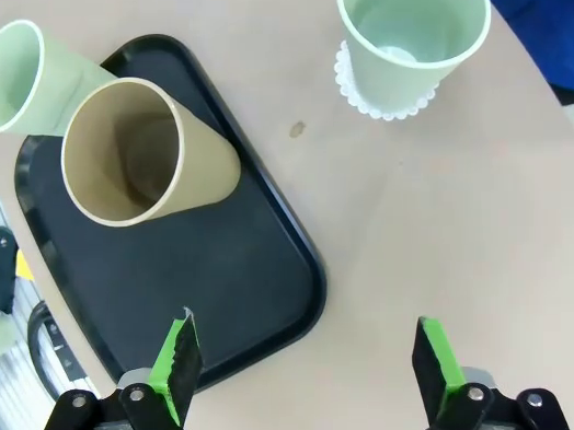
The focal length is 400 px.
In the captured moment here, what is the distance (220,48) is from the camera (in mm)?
363

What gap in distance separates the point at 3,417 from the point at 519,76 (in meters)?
1.050

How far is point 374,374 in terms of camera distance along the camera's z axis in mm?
353

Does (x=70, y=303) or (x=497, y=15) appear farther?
(x=70, y=303)

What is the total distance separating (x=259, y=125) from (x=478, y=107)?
0.205 meters

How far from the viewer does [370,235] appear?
1.145ft

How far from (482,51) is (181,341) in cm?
36.0

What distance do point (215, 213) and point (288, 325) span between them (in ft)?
0.408

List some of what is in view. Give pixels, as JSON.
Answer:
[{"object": "lace coaster", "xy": [347, 80]}]

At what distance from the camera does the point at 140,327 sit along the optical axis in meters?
0.386

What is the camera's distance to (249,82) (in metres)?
0.360

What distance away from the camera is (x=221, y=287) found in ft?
1.209

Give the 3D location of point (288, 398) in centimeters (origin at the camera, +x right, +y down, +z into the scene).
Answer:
(0.1, 18.3, 36.7)

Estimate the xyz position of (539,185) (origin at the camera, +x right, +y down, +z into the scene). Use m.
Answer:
(0.238, -0.029, 0.323)

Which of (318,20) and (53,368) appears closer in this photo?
(318,20)

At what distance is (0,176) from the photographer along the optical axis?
0.410 m

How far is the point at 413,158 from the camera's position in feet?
1.117

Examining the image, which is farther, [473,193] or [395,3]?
[473,193]
